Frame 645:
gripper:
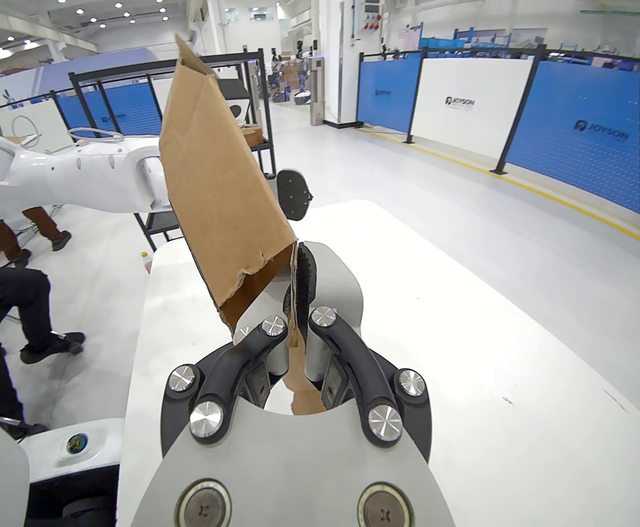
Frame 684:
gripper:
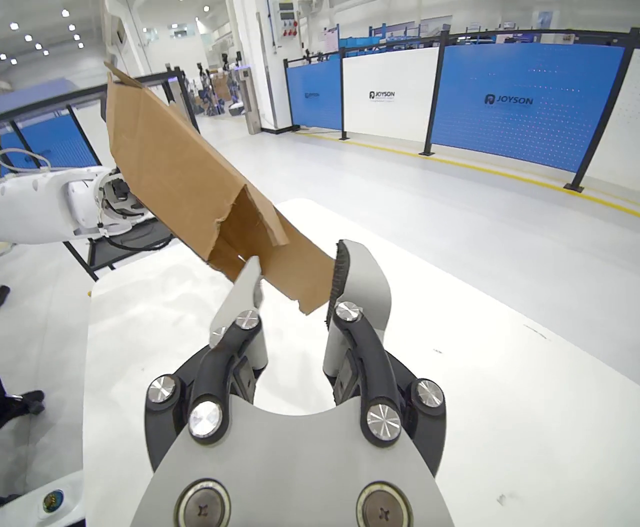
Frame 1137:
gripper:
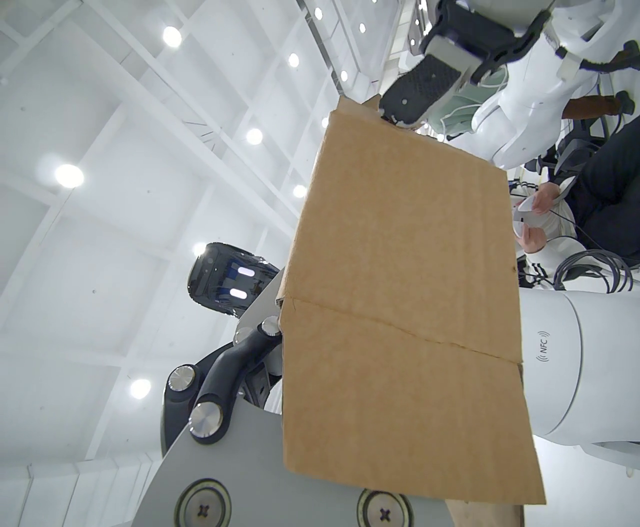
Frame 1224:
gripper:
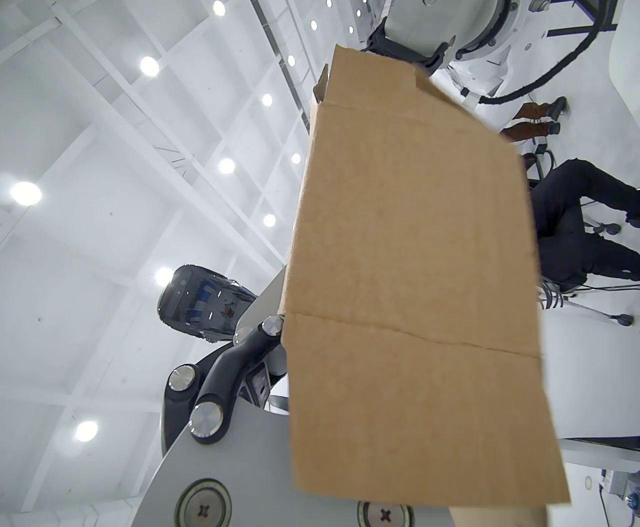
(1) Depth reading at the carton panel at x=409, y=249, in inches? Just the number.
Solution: 2.7
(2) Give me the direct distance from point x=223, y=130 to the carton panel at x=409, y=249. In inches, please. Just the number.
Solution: 225.7
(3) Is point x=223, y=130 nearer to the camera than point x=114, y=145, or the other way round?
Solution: point x=114, y=145
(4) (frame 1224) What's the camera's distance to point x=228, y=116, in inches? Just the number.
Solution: 194.2
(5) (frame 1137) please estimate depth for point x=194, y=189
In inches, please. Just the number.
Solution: 176.0
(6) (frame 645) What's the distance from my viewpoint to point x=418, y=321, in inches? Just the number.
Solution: 14.5
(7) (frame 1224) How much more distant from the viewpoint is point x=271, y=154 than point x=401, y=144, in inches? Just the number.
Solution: 232.6
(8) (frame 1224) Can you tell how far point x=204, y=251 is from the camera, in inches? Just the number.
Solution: 194.8
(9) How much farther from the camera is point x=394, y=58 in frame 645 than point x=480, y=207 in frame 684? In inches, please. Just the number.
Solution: 61.9
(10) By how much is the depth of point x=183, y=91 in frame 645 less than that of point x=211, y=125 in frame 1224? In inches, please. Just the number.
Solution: 180.3
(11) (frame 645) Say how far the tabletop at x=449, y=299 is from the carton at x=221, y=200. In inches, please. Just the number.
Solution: 16.6
